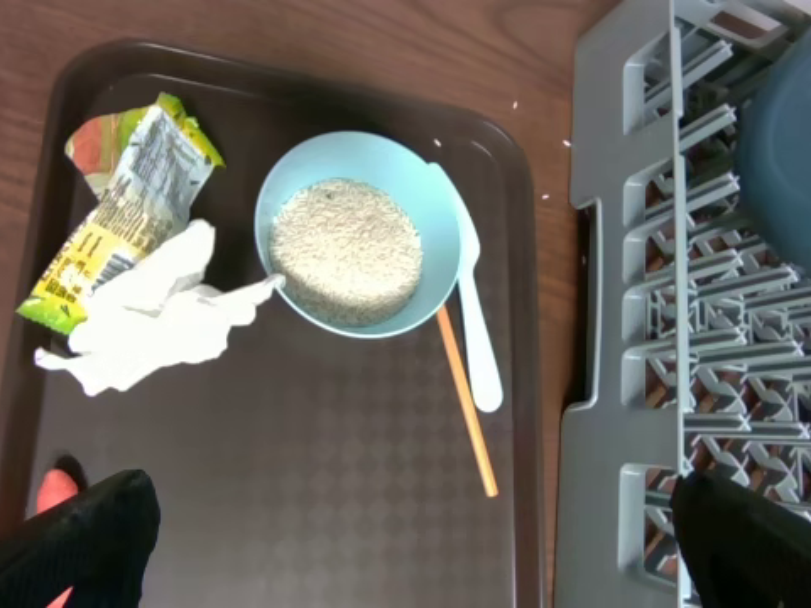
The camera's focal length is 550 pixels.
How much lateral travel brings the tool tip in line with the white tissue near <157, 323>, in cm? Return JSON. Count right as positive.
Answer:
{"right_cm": -13.0}
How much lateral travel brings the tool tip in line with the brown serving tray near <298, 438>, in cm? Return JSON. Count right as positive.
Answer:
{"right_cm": -7.0}
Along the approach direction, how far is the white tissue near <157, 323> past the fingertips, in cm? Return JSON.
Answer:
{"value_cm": 16.8}
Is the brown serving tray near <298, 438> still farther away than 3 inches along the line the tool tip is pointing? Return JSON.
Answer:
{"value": true}
